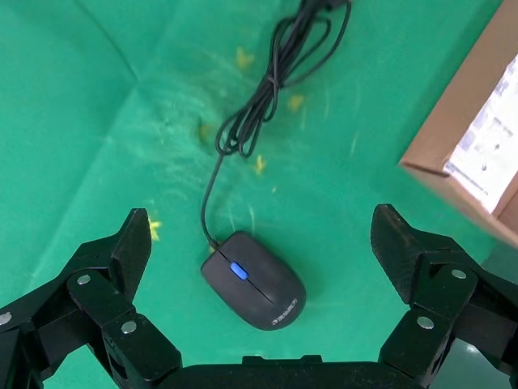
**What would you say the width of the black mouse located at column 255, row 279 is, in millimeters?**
~63 mm

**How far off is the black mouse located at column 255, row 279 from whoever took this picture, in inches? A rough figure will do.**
~12 in

